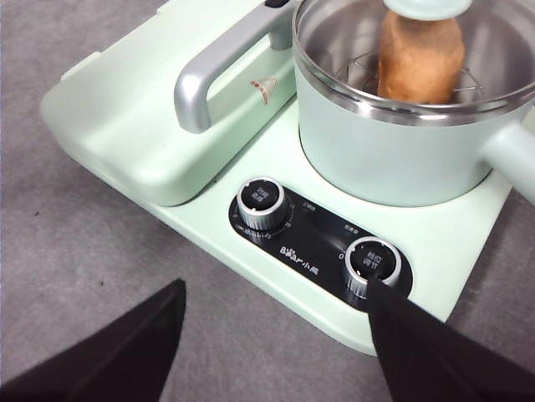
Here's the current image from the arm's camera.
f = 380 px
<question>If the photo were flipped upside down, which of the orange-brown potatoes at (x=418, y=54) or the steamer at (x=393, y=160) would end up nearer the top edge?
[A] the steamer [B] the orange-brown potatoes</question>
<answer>A</answer>
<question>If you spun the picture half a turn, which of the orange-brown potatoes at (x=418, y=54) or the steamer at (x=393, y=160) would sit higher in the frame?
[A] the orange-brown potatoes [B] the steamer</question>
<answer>B</answer>
